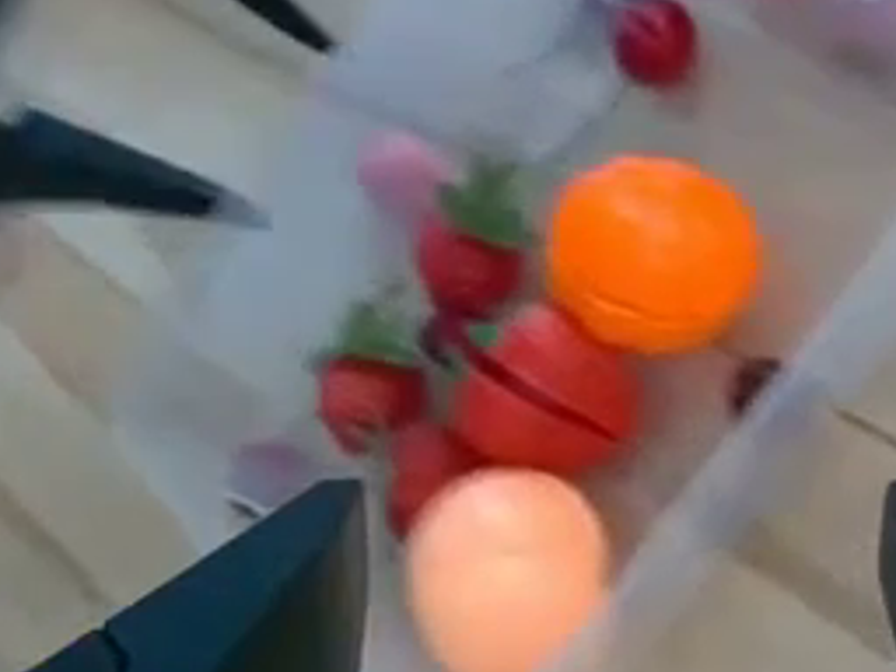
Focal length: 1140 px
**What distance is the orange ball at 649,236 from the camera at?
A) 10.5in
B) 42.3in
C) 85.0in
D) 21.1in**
A

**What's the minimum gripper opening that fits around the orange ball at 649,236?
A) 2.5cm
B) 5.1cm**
B

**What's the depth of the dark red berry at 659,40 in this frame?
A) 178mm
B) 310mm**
B

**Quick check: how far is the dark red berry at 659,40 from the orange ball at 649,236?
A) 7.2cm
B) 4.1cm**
A

